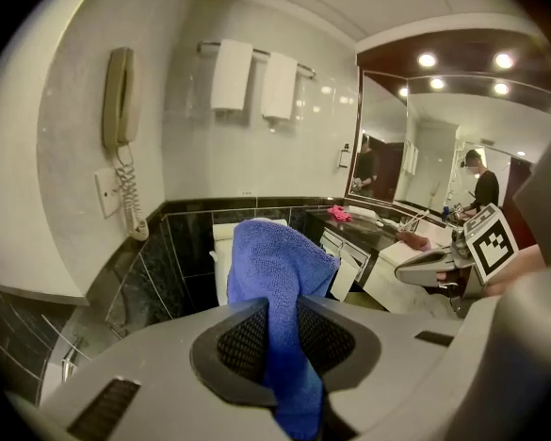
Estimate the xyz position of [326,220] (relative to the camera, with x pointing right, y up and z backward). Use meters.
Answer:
(0.299, -0.002, -0.810)

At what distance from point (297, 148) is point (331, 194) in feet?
1.40

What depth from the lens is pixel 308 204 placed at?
0.94m

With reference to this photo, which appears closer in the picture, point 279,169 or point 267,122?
point 267,122

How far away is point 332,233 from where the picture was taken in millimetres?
762

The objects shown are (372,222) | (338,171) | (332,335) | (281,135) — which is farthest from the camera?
(338,171)

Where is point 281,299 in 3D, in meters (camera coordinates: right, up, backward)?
(0.004, -0.055, -0.092)

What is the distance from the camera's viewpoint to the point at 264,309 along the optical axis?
86 millimetres

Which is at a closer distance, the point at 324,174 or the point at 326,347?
the point at 326,347

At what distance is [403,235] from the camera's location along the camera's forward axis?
592mm

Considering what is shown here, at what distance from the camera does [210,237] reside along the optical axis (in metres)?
0.75

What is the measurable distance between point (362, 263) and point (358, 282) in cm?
10.7

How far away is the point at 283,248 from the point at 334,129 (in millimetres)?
1017

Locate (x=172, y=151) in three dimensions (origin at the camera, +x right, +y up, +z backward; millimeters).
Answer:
(-459, 313, -530)

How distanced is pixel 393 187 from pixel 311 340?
1237 mm

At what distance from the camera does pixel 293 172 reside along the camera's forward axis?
2.666 ft

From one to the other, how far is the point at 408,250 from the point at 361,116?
976 millimetres

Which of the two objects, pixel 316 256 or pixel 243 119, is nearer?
pixel 316 256

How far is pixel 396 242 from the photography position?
0.59m

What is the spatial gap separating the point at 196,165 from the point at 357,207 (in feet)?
3.42

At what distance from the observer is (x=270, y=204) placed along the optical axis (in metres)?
0.83

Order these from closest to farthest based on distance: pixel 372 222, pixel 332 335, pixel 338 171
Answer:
pixel 332 335 → pixel 372 222 → pixel 338 171

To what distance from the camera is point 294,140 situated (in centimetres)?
74.1
